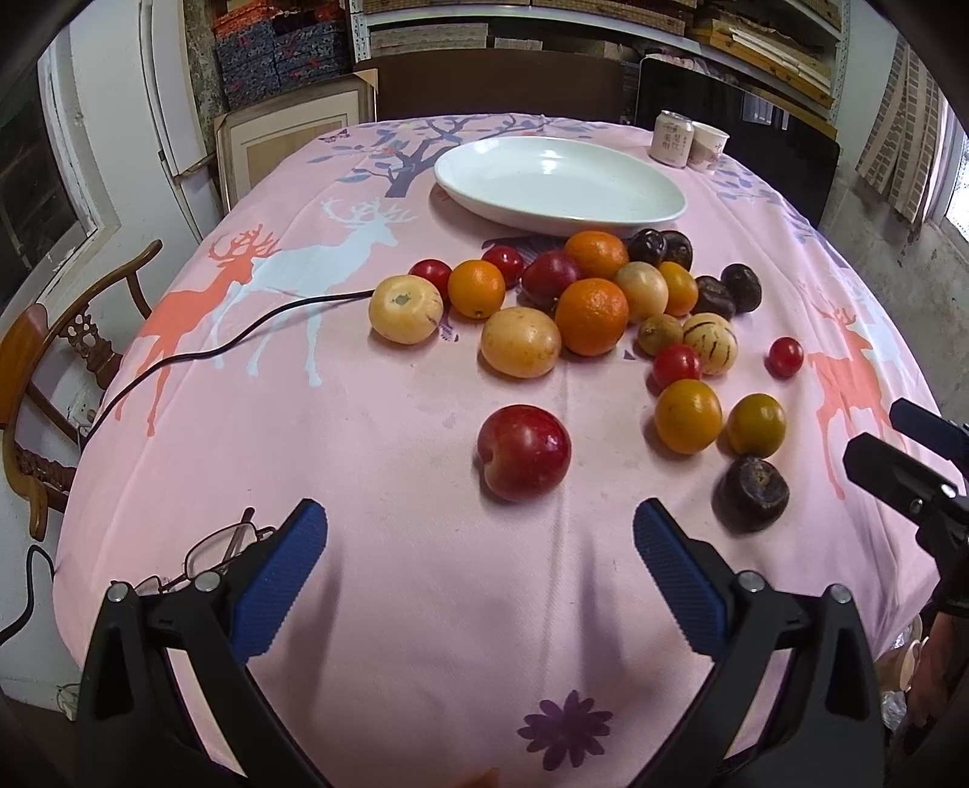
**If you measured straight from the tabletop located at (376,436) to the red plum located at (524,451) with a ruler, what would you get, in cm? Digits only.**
8.1

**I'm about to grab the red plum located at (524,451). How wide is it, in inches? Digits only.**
1.5

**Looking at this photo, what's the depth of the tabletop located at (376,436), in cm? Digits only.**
18.4

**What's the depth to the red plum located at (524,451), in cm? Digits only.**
14.3

